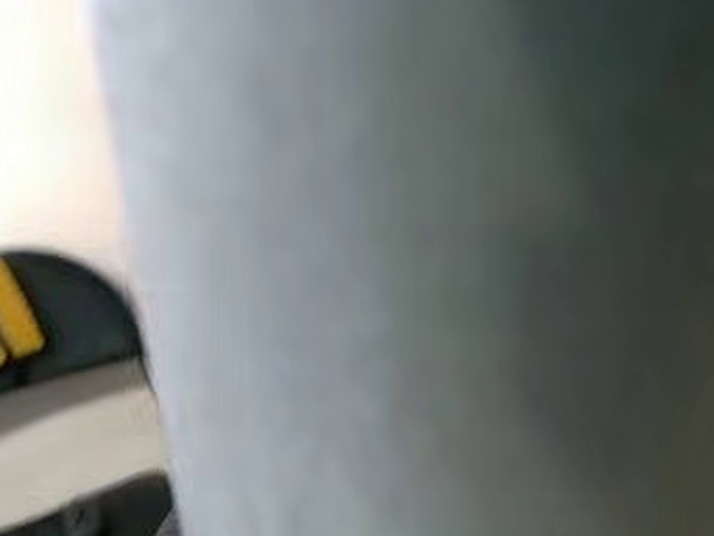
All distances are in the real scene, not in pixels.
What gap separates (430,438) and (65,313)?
95.2cm

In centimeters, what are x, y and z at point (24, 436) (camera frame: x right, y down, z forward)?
(-37.0, 18.9, 95.1)

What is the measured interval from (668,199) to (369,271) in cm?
1.6

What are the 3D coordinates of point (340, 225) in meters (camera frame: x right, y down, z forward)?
(-0.001, -0.002, 0.046)

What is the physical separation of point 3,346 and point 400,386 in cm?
95.1

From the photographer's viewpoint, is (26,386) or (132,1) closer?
(132,1)

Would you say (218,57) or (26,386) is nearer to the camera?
(218,57)

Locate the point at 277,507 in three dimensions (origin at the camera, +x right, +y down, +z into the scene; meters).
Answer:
(-0.005, 0.015, 0.054)

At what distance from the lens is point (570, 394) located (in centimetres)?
4.6

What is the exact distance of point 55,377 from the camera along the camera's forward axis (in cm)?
94.6

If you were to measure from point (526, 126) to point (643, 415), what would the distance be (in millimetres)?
17

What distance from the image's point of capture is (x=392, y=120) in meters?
0.043

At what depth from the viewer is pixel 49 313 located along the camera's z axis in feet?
3.076

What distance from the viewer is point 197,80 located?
46mm

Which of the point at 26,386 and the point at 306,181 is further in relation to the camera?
the point at 26,386

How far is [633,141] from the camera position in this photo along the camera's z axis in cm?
4.2

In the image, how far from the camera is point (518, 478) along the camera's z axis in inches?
1.90

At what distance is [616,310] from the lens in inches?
1.75

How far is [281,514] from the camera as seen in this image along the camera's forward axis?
0.176ft
